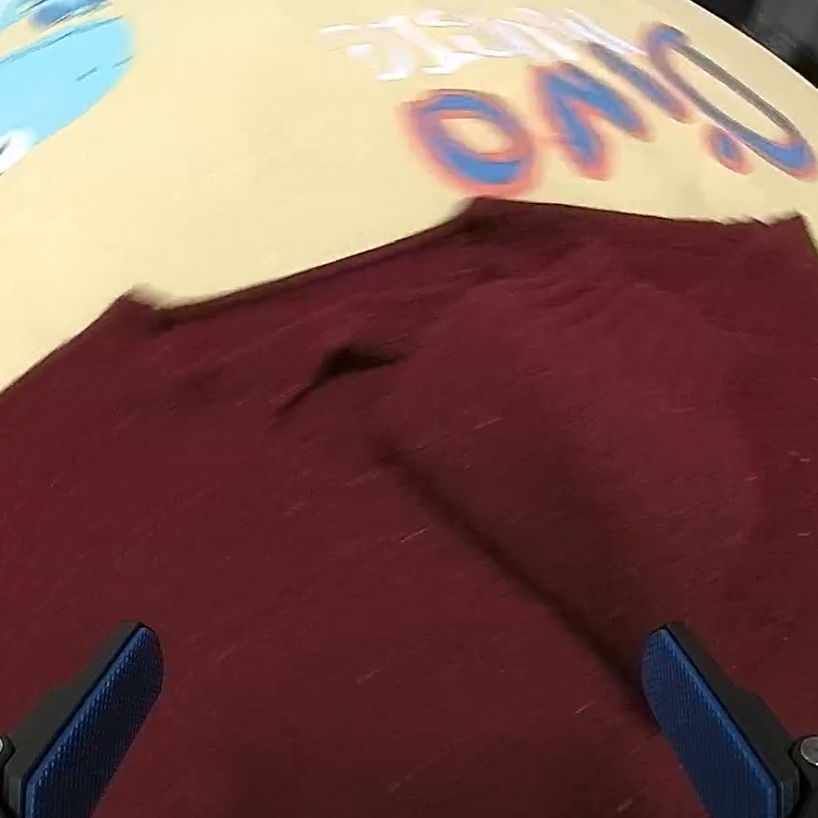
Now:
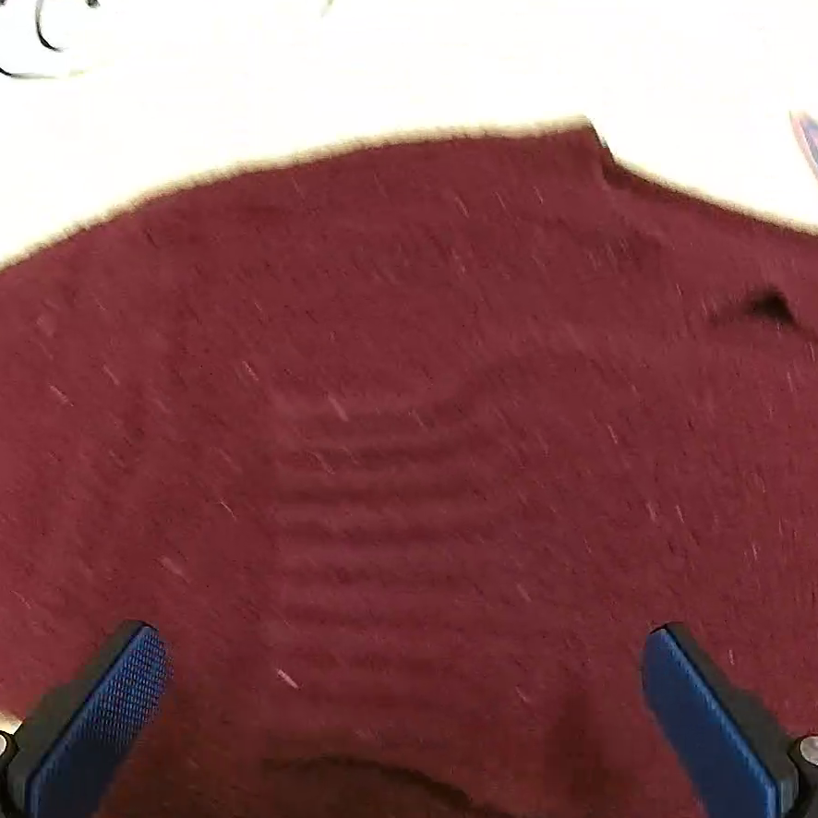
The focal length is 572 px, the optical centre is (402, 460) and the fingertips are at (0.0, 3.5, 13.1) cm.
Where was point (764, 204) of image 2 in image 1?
[342, 247]
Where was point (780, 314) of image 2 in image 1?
[361, 363]
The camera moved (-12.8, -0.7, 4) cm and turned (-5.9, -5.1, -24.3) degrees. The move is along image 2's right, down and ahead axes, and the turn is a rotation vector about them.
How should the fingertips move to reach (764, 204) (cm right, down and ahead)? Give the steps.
Same point in image 1: (342, 247)
Lens distortion: too large to triangulate
Depth ≈ 21.0 cm
Right of the camera ≈ 17.1 cm
Down from the camera ≈ -12.1 cm
Offset = (right, down, depth) − fingertips = (17.1, -12.1, 21.0) − (0.0, 3.5, 13.1) = (17.1, -15.6, 7.9) cm
Between the fingers? no
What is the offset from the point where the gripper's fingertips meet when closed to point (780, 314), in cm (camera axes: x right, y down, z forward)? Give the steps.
Same point in image 1: (361, 363)
Lens distortion: too large to triangulate
Depth ≈ 18.3 cm
Right of the camera ≈ 14.8 cm
Down from the camera ≈ -5.7 cm
Offset = (right, down, depth) − fingertips = (14.8, -5.7, 18.3) − (0.0, 3.5, 13.1) = (14.8, -9.2, 5.2) cm
Between the fingers? no
